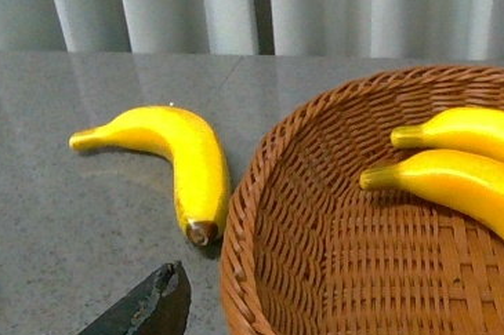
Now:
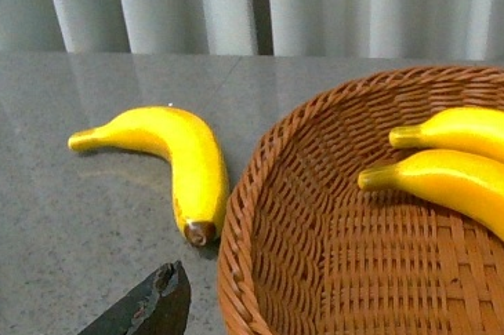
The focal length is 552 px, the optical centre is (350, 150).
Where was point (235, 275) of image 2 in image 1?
[237, 274]
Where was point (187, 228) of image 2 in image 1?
[188, 227]
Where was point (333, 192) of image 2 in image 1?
[335, 192]
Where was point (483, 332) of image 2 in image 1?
[486, 333]
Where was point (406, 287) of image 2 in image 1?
[408, 287]
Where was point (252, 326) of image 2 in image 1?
[254, 326]
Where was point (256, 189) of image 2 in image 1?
[258, 189]
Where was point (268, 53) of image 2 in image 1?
[269, 52]
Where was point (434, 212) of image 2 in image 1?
[436, 212]
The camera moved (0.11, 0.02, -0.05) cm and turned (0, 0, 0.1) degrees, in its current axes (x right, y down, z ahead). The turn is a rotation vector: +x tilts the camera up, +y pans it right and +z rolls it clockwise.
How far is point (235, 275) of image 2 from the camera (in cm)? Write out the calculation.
Same point in image 1: (237, 274)
Lens distortion: small
Corrected for the turn = (237, 274) rotated by (0, 0, -0.1) degrees = (237, 274)
Shift in x = 237 − 235 = 2 px, too small to triangulate
Depth ≈ 23.5 cm
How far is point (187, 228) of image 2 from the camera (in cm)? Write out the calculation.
Same point in image 1: (188, 227)
Lens distortion: small
Corrected for the turn = (188, 227) rotated by (0, 0, -0.1) degrees = (188, 227)
Shift in x = 188 − 187 = 1 px, too small to triangulate
Depth ≈ 33.0 cm
